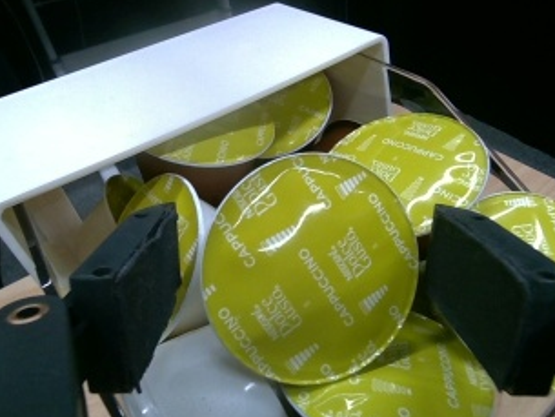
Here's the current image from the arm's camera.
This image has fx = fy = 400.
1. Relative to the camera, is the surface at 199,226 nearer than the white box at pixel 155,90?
Yes.
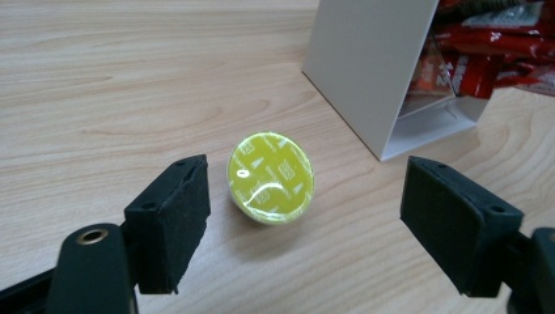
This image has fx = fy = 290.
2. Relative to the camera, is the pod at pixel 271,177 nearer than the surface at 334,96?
Yes.
